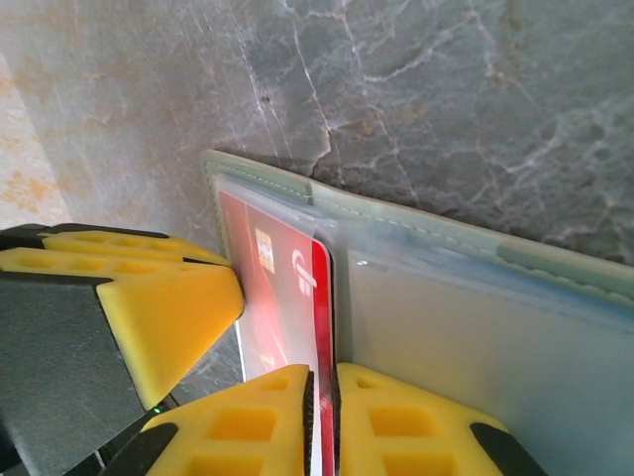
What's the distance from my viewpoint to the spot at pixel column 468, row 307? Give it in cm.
6.7 centimetres
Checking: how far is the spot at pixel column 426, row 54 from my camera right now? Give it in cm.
6.0 centimetres
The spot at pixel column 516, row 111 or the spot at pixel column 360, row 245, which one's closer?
the spot at pixel column 516, row 111
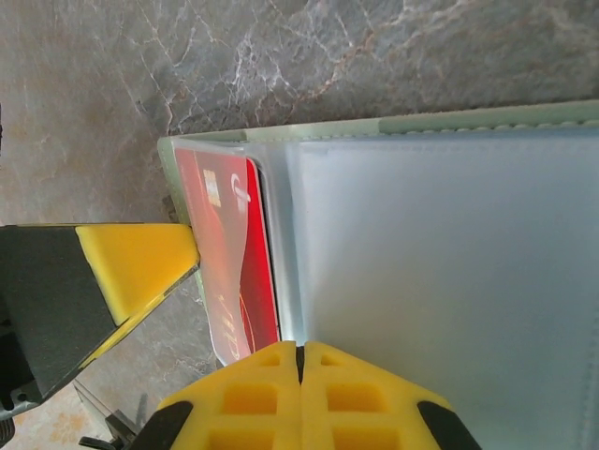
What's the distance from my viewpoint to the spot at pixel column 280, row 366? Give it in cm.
7.7 centimetres
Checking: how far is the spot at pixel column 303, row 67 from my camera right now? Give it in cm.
9.0 centimetres
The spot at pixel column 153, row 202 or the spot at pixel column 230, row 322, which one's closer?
the spot at pixel column 230, row 322
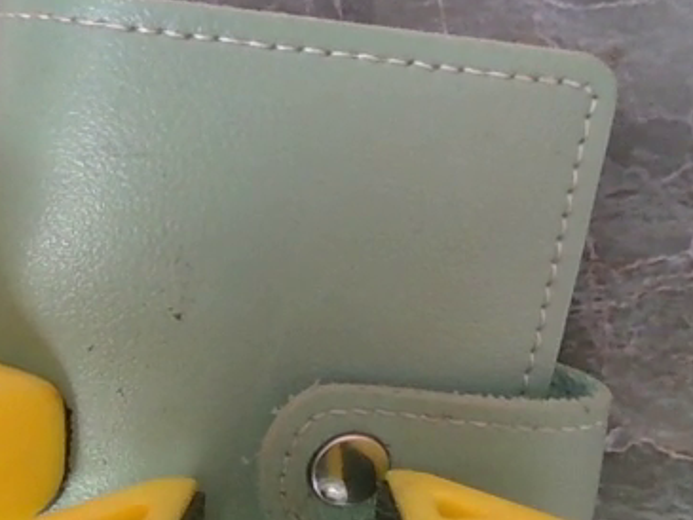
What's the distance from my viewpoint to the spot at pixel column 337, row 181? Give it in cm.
8.4 centimetres
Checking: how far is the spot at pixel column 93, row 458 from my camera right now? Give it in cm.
9.1 centimetres
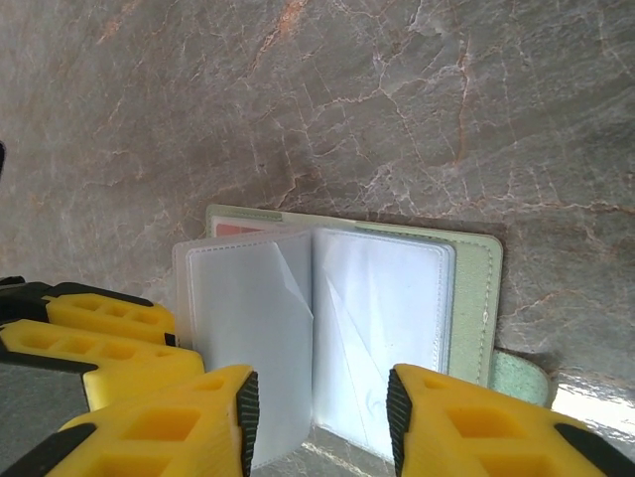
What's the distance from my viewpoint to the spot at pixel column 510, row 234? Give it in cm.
13.1 centimetres
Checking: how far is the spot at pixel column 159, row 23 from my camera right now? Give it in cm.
23.2 centimetres
